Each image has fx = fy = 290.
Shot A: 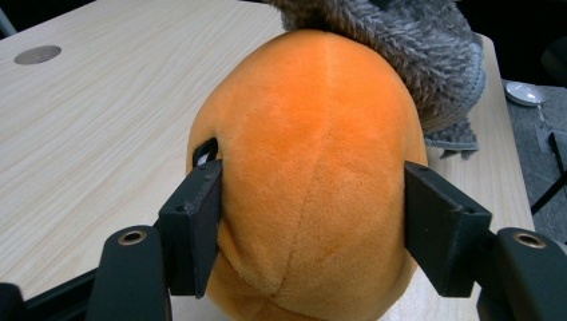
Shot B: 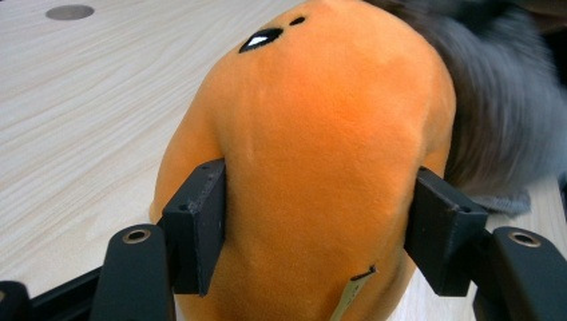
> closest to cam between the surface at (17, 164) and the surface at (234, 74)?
surface at (234, 74)
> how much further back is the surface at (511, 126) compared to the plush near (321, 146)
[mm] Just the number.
45
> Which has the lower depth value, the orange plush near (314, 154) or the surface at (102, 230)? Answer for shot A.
orange plush near (314, 154)
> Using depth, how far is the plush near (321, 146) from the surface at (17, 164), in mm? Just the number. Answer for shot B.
214
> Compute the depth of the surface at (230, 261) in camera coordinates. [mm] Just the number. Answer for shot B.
86
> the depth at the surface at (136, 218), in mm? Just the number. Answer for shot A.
193
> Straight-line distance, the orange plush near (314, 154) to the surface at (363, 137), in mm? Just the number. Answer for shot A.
14
